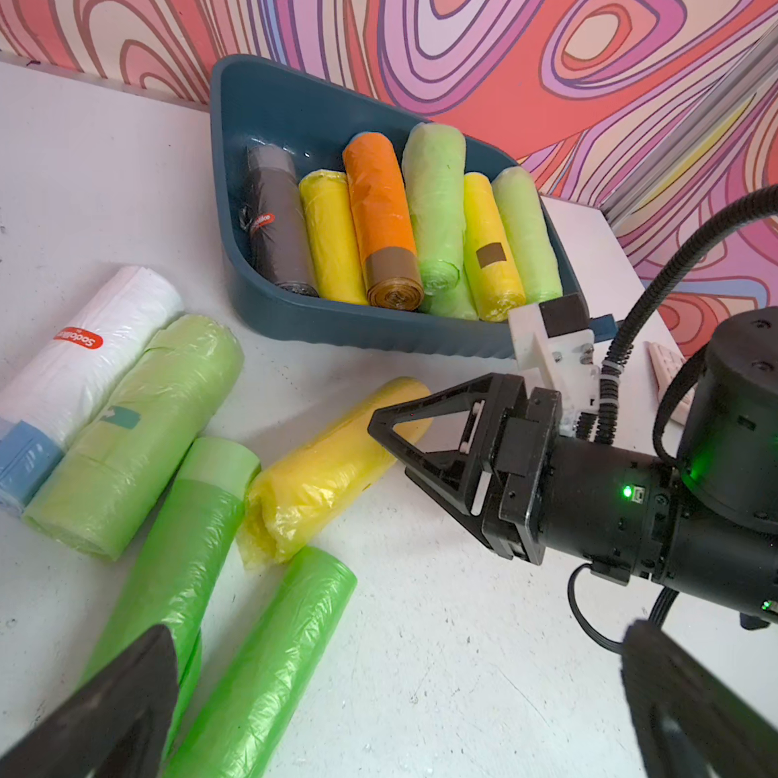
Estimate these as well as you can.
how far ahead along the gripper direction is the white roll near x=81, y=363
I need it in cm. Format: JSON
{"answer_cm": 16.5}
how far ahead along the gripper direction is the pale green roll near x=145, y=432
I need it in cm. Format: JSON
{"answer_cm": 14.2}
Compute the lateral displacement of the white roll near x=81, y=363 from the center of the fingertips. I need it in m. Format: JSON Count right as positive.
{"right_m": -0.171}
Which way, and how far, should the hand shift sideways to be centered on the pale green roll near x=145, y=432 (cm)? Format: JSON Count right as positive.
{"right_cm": -13.1}
